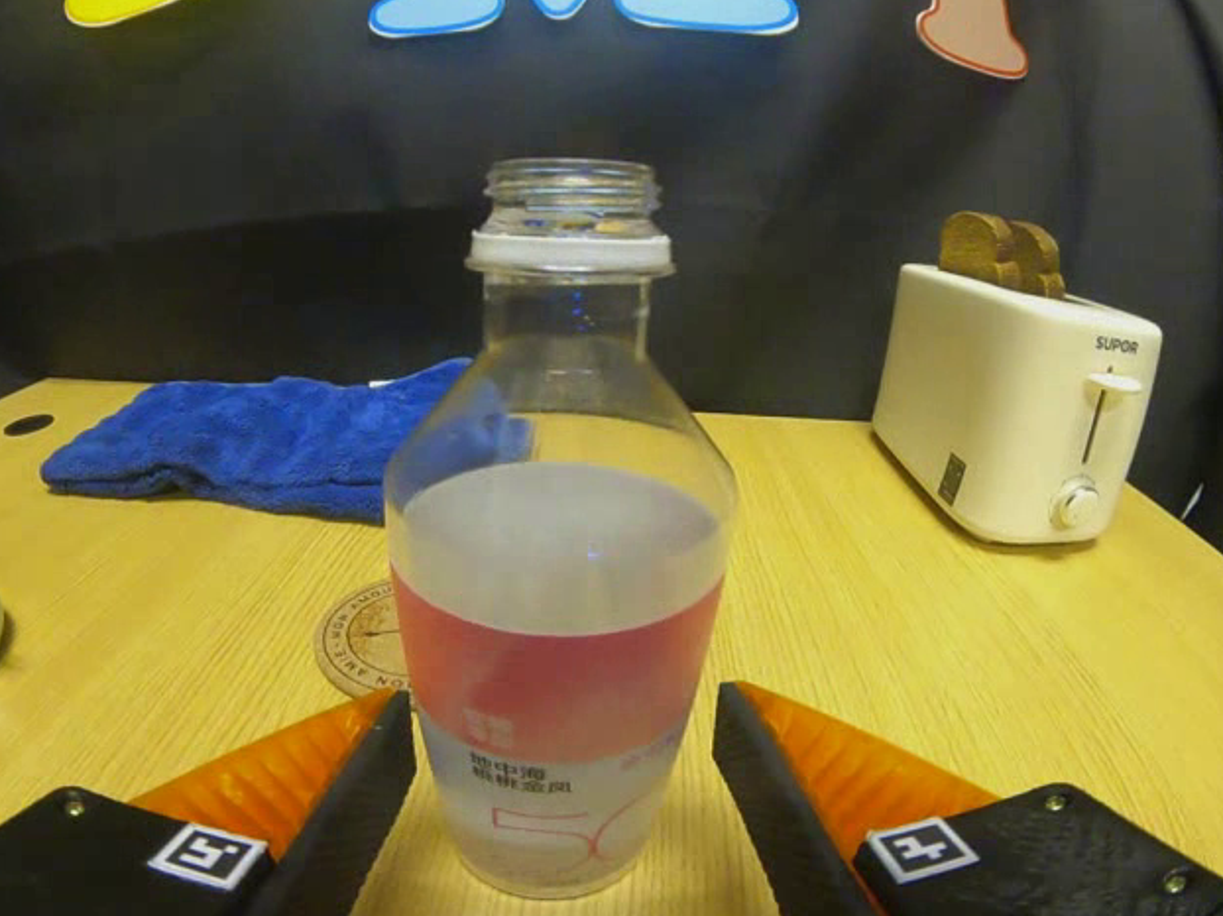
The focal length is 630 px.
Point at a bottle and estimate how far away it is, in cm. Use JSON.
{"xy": [561, 496], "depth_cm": 8.2}
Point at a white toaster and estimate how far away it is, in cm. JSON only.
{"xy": [1015, 378], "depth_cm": 26.8}
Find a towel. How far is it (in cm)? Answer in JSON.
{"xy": [272, 447], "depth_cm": 37.4}
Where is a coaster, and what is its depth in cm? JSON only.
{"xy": [360, 628], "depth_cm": 24.5}
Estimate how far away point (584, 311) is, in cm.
8.5
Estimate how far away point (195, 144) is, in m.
0.483
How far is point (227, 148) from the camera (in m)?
0.483
